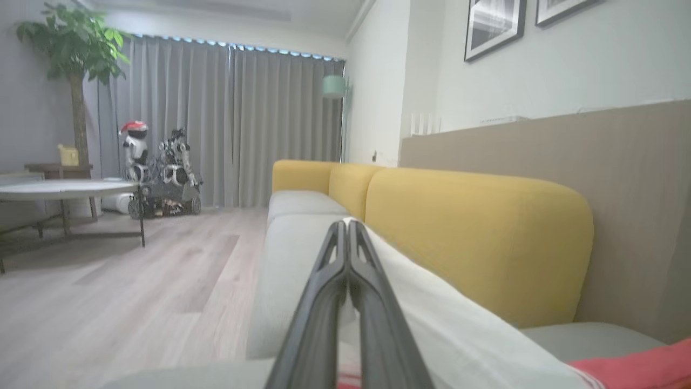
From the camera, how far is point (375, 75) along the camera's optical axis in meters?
2.46

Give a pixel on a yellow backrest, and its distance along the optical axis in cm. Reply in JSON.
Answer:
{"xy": [475, 232], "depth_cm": 75.6}

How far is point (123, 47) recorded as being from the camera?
2999 mm

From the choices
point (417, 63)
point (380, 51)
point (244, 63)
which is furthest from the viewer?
point (244, 63)

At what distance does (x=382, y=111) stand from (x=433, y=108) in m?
0.47

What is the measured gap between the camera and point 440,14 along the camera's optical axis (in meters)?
1.86

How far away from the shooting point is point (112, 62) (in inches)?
95.93

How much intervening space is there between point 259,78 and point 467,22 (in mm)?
2665

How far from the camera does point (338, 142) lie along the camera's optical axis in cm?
376.9

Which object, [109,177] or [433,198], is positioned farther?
[109,177]

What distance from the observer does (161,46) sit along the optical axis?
3.09 meters

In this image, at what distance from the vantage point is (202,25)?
310.3cm

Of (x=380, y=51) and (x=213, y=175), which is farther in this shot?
(x=213, y=175)

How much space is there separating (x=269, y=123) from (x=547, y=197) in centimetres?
341.7

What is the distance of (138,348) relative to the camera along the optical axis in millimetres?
909

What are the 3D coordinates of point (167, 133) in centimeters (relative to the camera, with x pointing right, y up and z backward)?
(-223.6, 92.3, -324.2)

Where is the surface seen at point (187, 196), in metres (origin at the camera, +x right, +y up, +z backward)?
(-1.814, 0.119, -2.976)

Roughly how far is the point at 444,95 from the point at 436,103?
0.350 feet
